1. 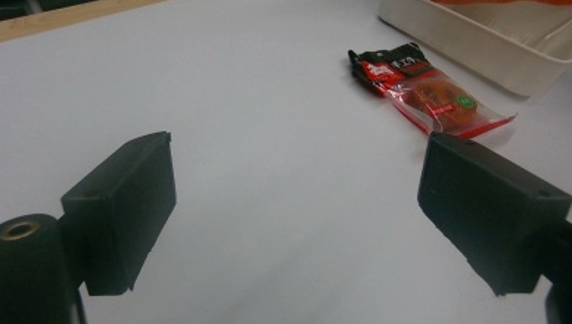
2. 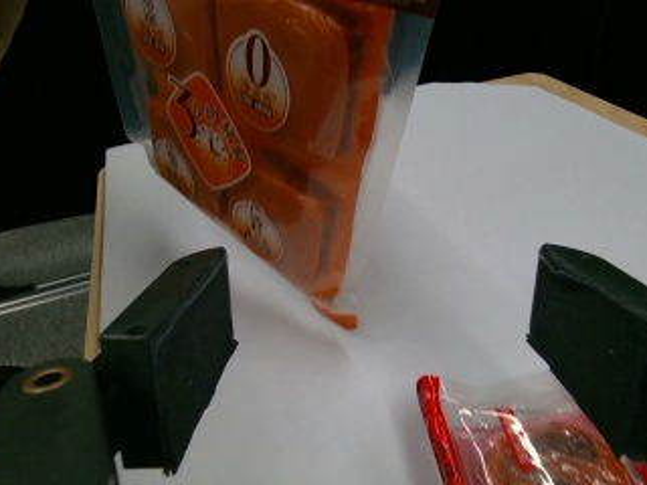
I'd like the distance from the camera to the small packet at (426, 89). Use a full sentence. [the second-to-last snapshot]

The camera's distance to the small packet at (426, 89) comes out to 31.0 cm.

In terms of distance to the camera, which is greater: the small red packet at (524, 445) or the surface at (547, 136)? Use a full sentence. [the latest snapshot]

From the camera's viewpoint, the farther of the small red packet at (524, 445) and the surface at (547, 136) is the surface at (547, 136).

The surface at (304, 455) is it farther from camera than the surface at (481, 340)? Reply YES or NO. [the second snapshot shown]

NO

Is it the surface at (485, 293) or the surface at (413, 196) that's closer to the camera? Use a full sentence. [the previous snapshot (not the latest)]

Between the surface at (485, 293) and the surface at (413, 196), the one more in the foreground is the surface at (485, 293).

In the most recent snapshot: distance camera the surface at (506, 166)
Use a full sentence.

The surface at (506, 166) has a depth from the camera of 39.4 cm.

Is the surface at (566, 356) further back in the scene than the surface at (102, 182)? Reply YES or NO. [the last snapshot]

NO

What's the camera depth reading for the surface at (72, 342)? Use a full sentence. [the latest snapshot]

Looking through the camera, the surface at (72, 342) is about 113.2 cm away.

